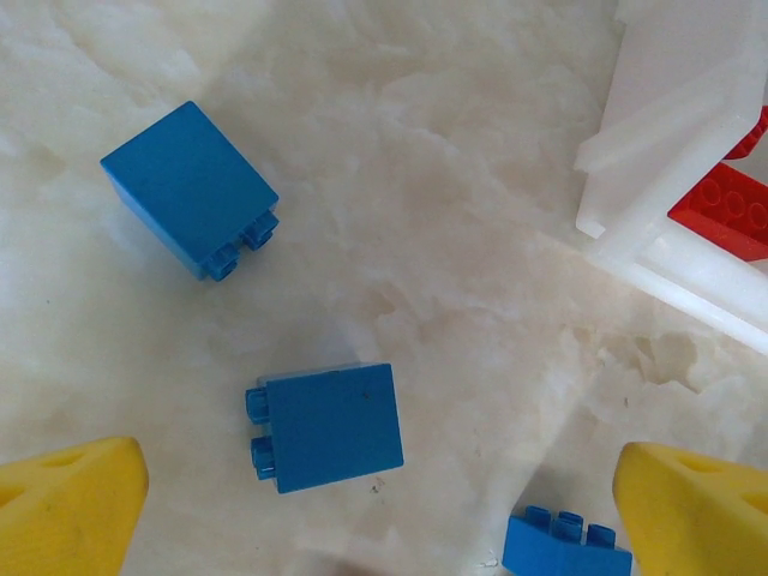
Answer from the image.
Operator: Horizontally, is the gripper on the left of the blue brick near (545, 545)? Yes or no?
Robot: yes
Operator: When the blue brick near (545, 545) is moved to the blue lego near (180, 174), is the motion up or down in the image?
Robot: up
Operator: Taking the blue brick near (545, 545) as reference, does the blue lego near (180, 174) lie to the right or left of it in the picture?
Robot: left
